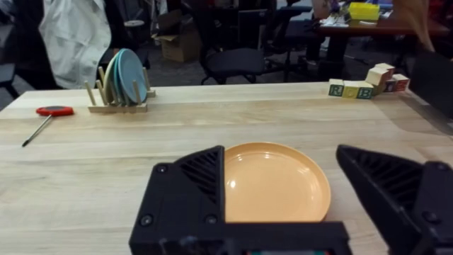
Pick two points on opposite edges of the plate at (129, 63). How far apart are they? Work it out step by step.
True size: about 11.6 cm
Edges: (127, 49), (136, 102)
Size in the image = sqrt((136 - 127)^2 + (102 - 49)^2) = 54 px
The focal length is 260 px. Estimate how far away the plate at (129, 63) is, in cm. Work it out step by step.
Depth = focal length * true size / size in the image = 260 * 11.6 / 54 = 55.9 cm
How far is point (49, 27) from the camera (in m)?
1.20
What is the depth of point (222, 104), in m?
0.59
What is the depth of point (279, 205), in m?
0.35
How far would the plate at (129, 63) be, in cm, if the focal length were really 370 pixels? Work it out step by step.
Depth = focal length * true size / size in the image = 370 * 11.6 / 54 = 79.5 cm
